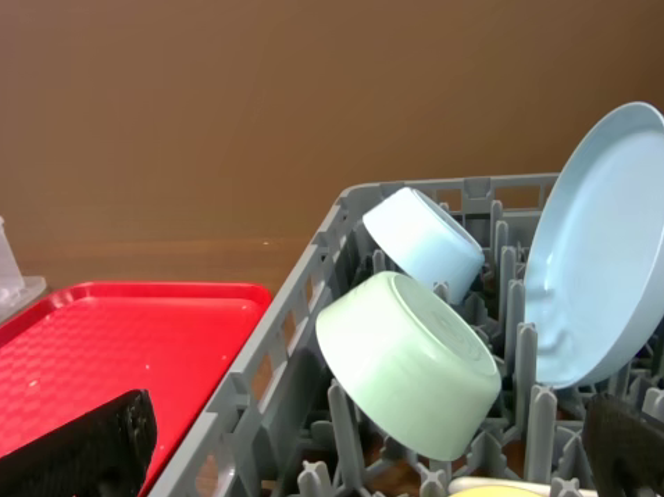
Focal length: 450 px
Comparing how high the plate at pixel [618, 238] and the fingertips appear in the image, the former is higher.
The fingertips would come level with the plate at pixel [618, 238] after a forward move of 21cm.
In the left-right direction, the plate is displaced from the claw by 17cm to the right.
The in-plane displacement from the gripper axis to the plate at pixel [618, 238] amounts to 17cm to the right and 5cm down.
